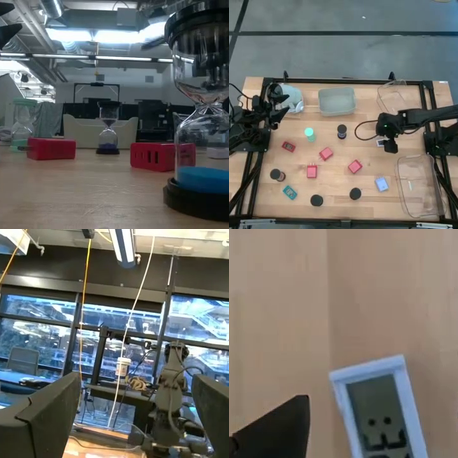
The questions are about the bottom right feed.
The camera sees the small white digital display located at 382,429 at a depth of 15.2 cm.
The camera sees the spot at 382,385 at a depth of 15.3 cm.
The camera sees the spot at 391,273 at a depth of 16.1 cm.
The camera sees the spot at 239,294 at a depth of 17.2 cm.
